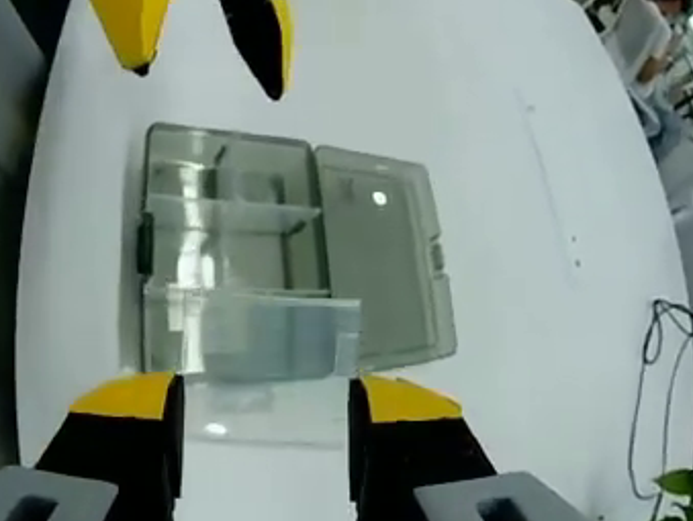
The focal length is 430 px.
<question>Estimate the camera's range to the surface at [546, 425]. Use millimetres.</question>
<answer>about 419 mm</answer>
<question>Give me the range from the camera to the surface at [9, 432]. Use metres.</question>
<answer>about 0.198 m</answer>
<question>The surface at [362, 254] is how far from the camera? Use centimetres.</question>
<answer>about 32.1 cm</answer>
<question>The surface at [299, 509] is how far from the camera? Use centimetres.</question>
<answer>about 27.2 cm</answer>
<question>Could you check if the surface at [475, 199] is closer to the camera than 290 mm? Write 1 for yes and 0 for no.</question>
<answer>0</answer>
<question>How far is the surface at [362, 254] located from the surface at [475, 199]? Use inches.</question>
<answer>about 7.1 in</answer>
